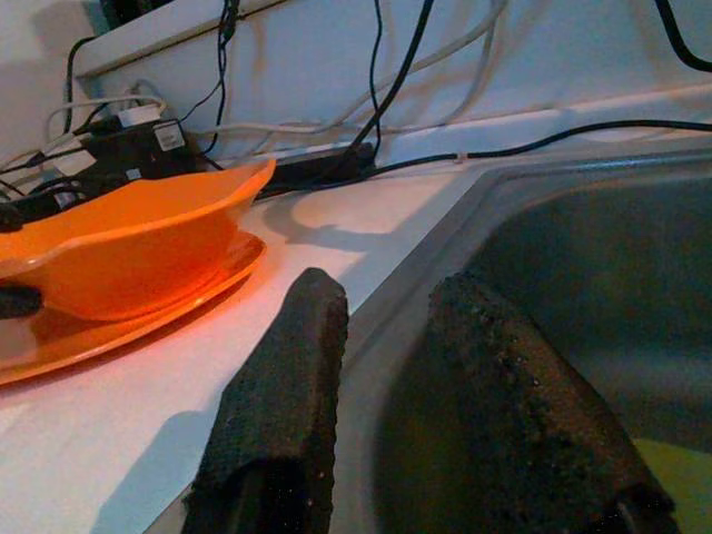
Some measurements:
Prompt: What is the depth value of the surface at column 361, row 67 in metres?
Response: 0.469

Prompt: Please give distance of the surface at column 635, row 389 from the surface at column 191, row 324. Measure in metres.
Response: 0.324

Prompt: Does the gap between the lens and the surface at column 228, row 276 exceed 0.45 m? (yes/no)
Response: no

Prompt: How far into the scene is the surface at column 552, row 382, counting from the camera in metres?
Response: 0.063

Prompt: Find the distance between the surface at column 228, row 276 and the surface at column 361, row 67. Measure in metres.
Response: 0.302

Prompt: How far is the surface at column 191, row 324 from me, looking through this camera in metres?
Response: 0.252

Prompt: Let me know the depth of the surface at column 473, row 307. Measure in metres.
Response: 0.082

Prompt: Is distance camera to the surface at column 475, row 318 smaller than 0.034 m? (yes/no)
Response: no

